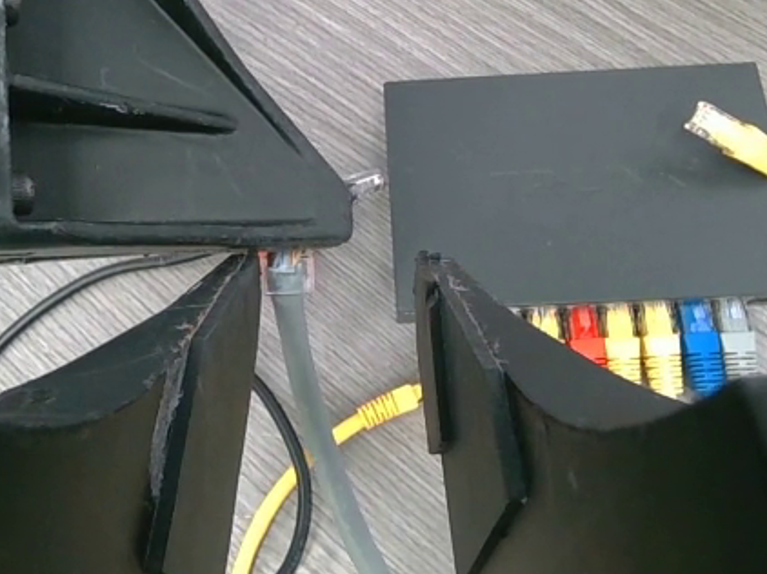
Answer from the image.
Query: Measure the sideways offset of the yellow plug at (x=624, y=346) from the jaws.
(A) 107 millimetres right (B) 107 millimetres left
Result: A
Query: if the hand moves 20 millimetres straight ahead, does it still fall short of the yellow plug at (x=624, y=346)
(A) No (B) Yes
Result: B
